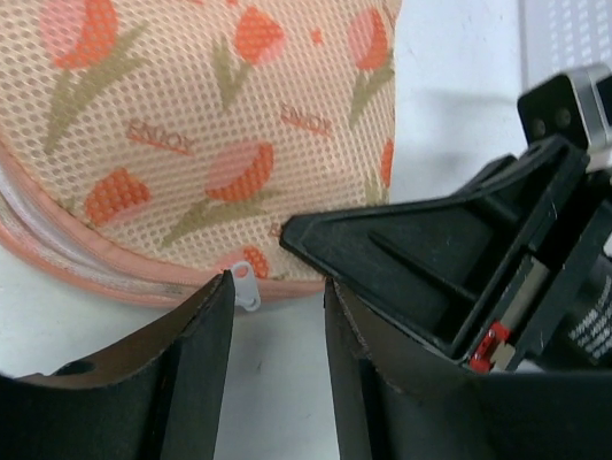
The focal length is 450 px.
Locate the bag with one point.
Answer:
[172, 102]

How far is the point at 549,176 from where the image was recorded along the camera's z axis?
0.18m

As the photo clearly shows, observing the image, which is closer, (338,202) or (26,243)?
(26,243)

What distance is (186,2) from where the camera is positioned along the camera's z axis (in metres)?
0.16

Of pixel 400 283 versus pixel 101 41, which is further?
pixel 400 283

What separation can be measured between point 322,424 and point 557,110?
19.8 cm

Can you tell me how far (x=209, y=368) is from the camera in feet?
0.36

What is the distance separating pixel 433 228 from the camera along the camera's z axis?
0.603 ft

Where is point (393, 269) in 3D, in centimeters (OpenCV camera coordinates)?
(3.5, 1.6, 18.2)

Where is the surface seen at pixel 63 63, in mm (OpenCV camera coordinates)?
(-76, -52, 138)

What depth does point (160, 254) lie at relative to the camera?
0.516 feet

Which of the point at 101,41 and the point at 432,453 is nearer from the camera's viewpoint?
the point at 432,453

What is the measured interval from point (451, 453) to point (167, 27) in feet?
0.51

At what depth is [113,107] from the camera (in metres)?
0.14

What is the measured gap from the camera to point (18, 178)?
0.14 meters

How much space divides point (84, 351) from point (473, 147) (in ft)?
0.99

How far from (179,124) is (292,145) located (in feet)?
0.14

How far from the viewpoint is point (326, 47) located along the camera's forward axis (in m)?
0.18
